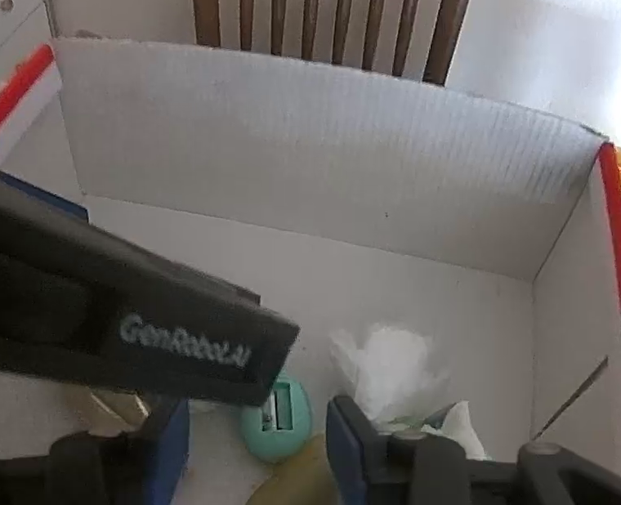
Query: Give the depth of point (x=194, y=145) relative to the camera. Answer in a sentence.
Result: That's 31 cm.
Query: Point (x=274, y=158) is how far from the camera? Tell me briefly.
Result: Looks like 31 cm.
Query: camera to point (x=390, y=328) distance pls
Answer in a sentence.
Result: It's roughly 28 cm from the lens.
